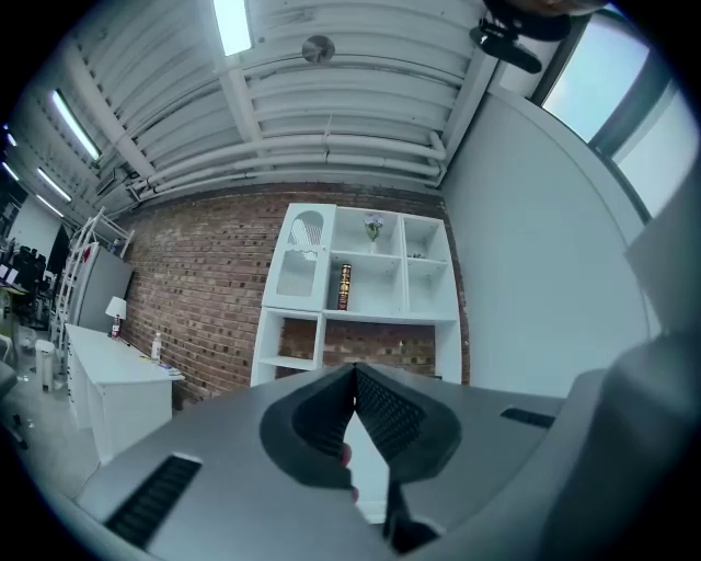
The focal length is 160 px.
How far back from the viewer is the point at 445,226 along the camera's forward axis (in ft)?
4.45

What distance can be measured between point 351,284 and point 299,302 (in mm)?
400

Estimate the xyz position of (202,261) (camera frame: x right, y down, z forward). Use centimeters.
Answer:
(-129.3, -17.2, 114.9)

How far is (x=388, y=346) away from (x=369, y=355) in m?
0.13

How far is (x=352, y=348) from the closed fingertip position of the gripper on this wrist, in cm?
92.9

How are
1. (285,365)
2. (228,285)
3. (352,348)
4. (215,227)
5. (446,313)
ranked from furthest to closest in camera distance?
1. (215,227)
2. (228,285)
3. (352,348)
4. (446,313)
5. (285,365)

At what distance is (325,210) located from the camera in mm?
932

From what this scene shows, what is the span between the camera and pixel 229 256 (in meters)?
1.17

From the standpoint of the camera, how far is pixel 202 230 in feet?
4.16

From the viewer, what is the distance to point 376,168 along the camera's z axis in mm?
1328

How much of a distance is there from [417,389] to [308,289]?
2.411 ft

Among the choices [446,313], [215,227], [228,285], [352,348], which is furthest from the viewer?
[215,227]

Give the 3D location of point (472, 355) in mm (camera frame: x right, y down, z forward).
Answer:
(859, 526, 954)

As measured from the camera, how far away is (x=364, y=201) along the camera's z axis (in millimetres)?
1414

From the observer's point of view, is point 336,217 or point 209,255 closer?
point 336,217

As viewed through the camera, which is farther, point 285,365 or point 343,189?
point 343,189

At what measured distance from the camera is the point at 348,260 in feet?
3.01

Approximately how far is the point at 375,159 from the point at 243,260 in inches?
53.22

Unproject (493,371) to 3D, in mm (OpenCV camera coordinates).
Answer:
(872, 558, 748)

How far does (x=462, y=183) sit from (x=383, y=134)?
0.88 metres

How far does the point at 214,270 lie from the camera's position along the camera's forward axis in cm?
112.4

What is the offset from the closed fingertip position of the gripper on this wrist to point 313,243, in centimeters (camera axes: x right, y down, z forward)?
(-20.4, -25.1, 74.3)

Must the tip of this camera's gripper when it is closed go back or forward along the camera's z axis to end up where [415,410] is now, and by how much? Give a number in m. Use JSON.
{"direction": "back", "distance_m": 0.054}

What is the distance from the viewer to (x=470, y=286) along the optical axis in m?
1.08

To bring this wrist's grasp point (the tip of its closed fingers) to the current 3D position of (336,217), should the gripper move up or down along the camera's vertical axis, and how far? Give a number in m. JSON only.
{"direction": "up", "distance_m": 0.455}

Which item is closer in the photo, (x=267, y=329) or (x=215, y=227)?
(x=267, y=329)

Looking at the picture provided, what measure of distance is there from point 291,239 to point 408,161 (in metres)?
1.19
